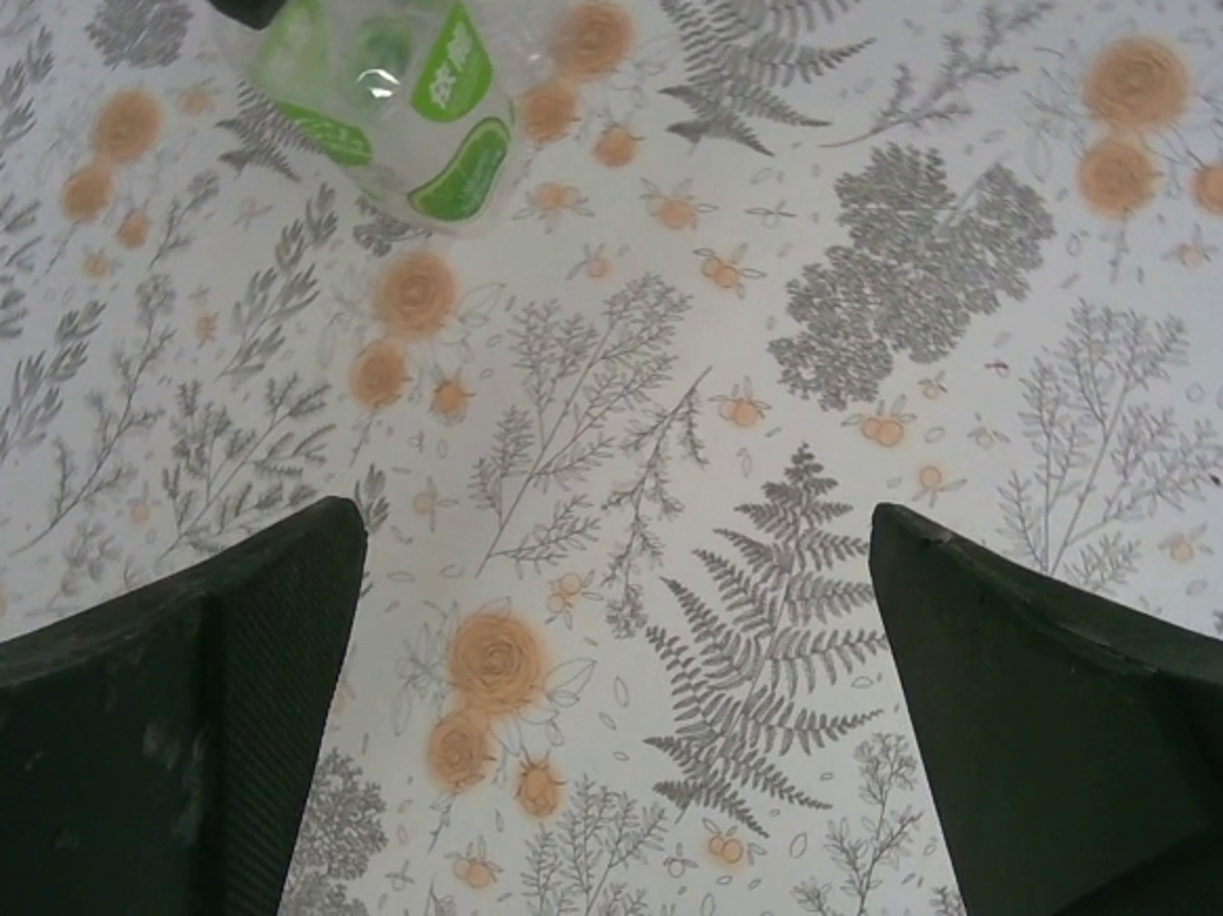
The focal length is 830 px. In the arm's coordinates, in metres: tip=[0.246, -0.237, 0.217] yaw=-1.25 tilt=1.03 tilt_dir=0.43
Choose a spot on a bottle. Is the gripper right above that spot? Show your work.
Bottle: at (345, 22)
Where the gripper would land: (709, 530)
Error right in the image ≈ -0.087 m
Error up in the image ≈ 0.143 m
Image right, in the arm's axes = (cos(yaw), sin(yaw)) = (cos(-1.25), sin(-1.25)) = (0.315, -0.949)
Image up, in the arm's axes = (-sin(yaw), cos(yaw)) = (0.949, 0.315)
Move = error right × image right + error up × image up = -0.087 × (0.315, -0.949) + 0.143 × (0.949, 0.315) = (0.108, 0.128) m
Goal = tip + move = (0.246, -0.237) + (0.108, 0.128) = (0.354, -0.109) m
Distance to move = √(0.108² + 0.128²) = 0.167 m
Lined up (within 0.02 m)? 0.167 ≥ 0.02, so no
